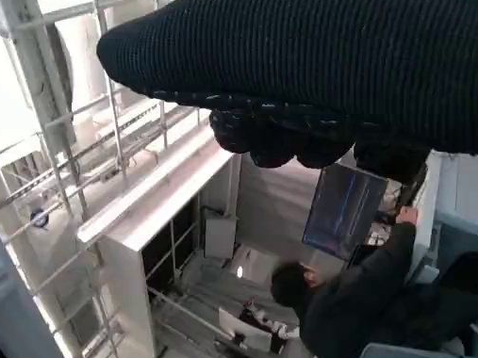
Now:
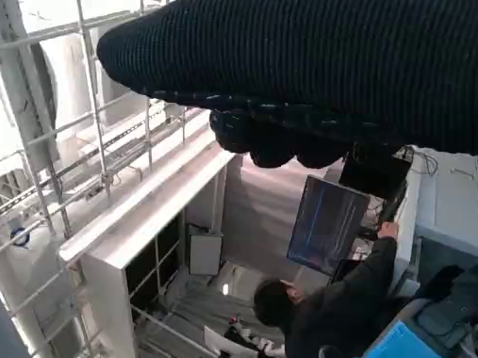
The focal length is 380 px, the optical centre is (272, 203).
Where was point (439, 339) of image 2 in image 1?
moved
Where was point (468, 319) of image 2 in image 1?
moved
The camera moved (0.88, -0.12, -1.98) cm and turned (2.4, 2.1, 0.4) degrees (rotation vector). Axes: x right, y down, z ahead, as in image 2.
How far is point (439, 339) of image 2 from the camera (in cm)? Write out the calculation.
Match in image 1: it moved, so can't triangulate
Depth by eye ≈ 20.6 cm
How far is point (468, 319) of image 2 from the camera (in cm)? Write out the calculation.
Match in image 1: it moved, so can't triangulate
Depth by eye ≈ 20.3 cm
